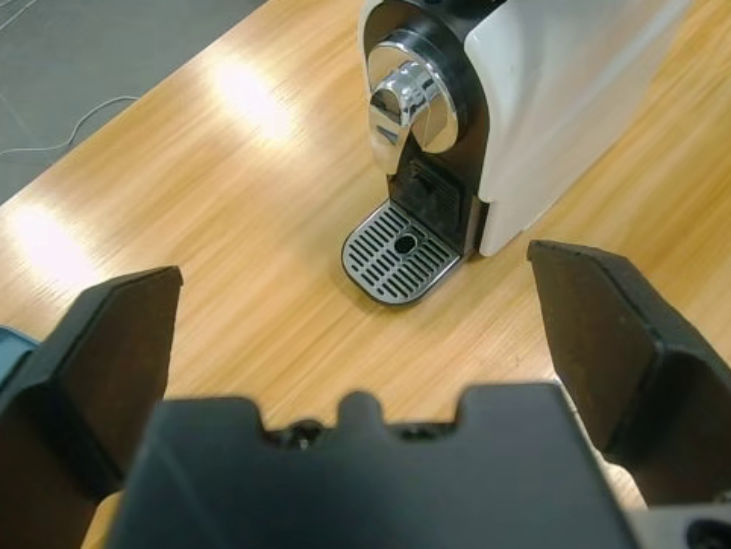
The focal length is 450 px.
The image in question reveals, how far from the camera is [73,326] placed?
8.5cm

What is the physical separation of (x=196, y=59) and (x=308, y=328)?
1.203ft

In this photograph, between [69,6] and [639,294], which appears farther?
[69,6]

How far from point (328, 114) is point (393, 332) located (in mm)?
247

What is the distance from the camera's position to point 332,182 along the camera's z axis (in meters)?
0.443

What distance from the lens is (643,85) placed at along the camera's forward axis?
1.145 ft

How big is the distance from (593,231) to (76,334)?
39.5 cm

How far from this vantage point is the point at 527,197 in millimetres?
334

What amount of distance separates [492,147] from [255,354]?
0.252 m

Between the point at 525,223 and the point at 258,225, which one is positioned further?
the point at 258,225

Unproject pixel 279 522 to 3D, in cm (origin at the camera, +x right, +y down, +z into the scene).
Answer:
(-0.9, 2.6, 4.5)

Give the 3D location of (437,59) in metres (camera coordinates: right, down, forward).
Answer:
(0.034, -0.100, 0.217)

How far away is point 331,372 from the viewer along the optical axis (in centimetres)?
36.6

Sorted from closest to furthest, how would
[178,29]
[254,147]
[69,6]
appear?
[254,147] → [178,29] → [69,6]

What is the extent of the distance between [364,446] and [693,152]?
473 mm

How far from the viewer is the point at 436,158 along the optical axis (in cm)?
28.6

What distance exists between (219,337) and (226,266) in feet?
0.228

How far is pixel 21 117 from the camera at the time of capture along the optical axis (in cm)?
170.5

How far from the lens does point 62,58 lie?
5.940 feet

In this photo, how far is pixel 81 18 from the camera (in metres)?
1.898

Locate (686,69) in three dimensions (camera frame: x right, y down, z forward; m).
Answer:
(0.306, -0.196, 0.442)

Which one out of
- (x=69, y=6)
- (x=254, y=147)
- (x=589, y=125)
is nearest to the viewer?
(x=589, y=125)

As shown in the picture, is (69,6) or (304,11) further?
(69,6)
